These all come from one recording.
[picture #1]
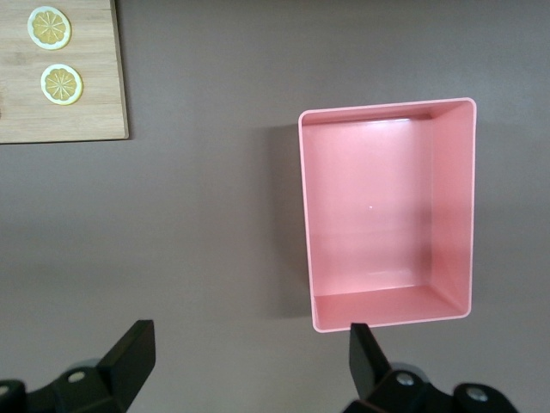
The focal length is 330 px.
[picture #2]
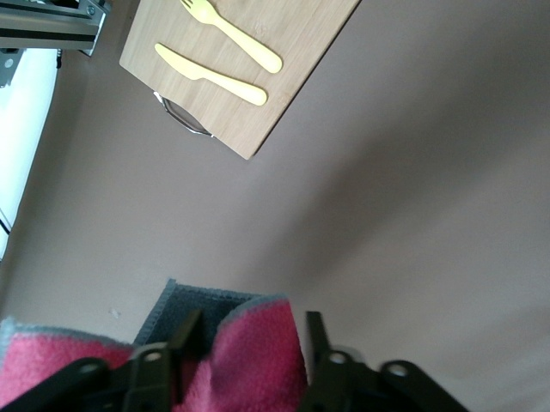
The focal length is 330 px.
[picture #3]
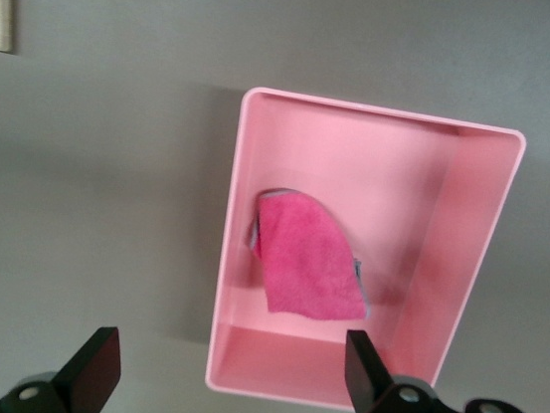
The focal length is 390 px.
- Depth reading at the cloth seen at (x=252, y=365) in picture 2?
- About 0.128 metres
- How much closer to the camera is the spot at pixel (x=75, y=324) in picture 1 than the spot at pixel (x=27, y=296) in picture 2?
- 0.221 metres
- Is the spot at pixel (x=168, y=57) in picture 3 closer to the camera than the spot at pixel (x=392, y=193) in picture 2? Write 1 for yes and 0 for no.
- 1
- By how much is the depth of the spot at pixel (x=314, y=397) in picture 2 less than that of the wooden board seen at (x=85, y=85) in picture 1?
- 0.409 metres
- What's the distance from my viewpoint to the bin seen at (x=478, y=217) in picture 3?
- About 0.374 metres
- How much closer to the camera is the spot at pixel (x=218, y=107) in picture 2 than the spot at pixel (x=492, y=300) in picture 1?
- 0.127 metres
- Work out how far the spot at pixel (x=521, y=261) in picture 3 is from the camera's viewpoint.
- About 0.475 metres
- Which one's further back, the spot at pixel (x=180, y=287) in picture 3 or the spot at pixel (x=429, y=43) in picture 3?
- The spot at pixel (x=180, y=287) in picture 3
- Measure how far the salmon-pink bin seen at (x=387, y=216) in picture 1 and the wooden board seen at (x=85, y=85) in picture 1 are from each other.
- About 0.523 metres
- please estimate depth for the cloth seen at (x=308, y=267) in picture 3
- About 0.418 metres
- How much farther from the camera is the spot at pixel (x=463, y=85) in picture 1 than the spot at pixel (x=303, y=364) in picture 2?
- 0.399 metres
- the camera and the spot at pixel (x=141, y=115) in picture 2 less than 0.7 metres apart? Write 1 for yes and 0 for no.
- 1
